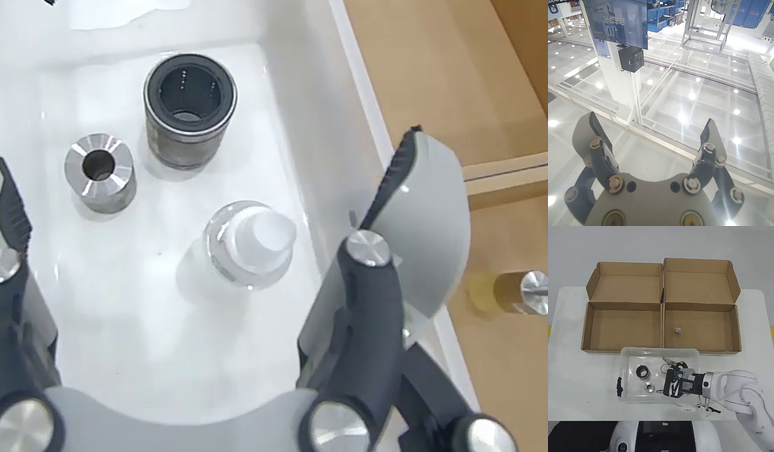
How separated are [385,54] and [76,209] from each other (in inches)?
10.19

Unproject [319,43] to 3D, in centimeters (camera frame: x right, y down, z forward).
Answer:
(2.7, -10.4, 23.5)

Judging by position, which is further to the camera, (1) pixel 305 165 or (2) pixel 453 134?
(2) pixel 453 134

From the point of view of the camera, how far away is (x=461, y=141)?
0.33 metres

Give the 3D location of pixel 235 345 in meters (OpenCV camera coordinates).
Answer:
(-0.025, 0.072, 0.274)

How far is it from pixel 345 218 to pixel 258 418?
195 mm

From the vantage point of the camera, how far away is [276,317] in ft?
0.92

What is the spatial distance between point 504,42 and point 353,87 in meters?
0.22

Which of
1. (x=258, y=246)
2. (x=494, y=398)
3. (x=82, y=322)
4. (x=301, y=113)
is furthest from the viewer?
(x=494, y=398)

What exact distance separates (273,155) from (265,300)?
0.10 m

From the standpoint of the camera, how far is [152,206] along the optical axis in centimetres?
27.2

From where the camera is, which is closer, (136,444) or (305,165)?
(136,444)

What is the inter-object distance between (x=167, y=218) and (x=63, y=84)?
0.403 ft

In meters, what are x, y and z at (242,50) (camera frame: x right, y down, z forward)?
(-0.023, -0.130, 0.299)

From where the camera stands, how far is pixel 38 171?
10.06 inches

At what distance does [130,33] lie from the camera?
25.7 cm

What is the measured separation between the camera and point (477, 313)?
1.018 feet

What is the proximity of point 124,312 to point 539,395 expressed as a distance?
271 millimetres

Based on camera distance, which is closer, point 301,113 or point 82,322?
point 82,322

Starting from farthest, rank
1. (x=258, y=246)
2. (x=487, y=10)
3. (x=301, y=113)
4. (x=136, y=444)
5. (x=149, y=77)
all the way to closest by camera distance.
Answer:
(x=487, y=10) > (x=301, y=113) > (x=149, y=77) > (x=258, y=246) > (x=136, y=444)

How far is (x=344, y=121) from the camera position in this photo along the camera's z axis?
231 mm

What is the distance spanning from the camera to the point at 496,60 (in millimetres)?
350

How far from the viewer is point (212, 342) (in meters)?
0.27
